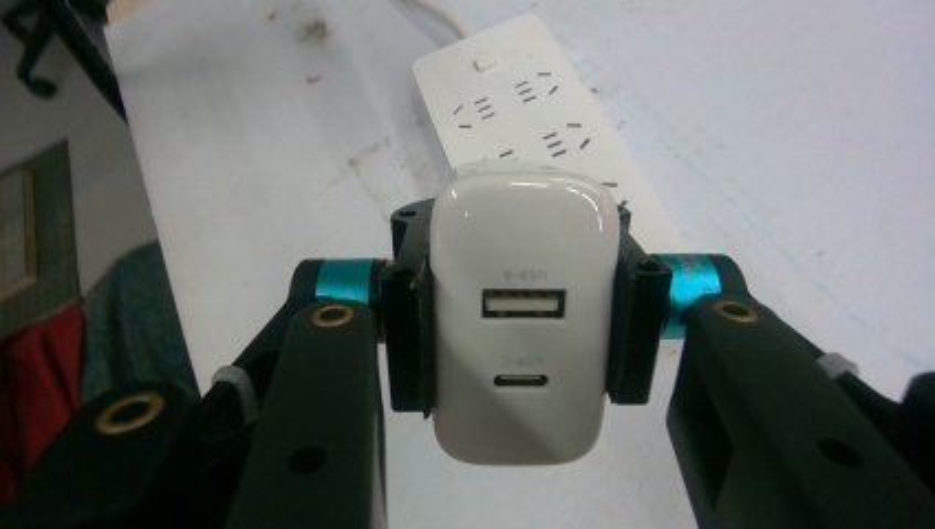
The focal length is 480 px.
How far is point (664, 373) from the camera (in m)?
0.22
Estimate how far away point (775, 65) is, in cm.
27.9
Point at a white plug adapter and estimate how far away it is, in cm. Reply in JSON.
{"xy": [523, 228], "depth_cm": 8.6}
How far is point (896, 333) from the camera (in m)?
0.21
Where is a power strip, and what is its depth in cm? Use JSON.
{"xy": [514, 111], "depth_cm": 26.8}
